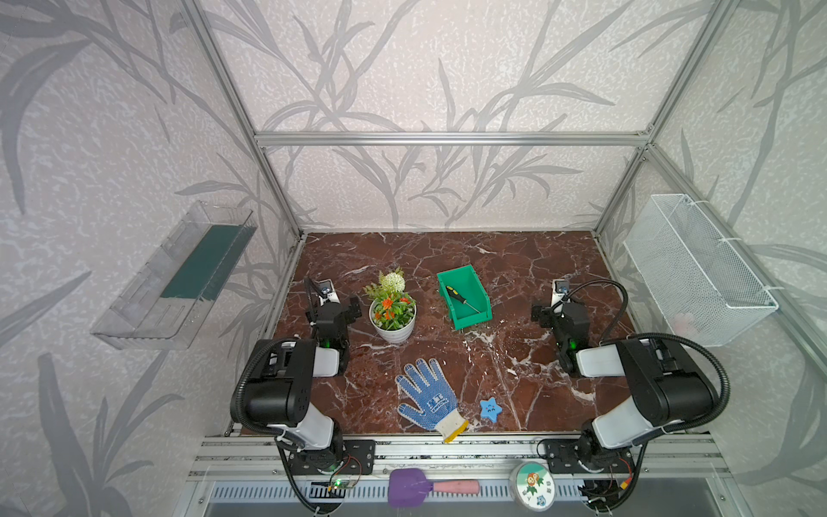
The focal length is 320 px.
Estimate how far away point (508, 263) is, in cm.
114.6
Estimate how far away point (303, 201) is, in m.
1.166
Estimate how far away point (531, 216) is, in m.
1.241
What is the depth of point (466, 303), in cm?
101.7
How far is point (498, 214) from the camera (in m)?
1.228
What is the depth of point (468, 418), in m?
0.813
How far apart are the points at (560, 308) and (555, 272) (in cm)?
38.7
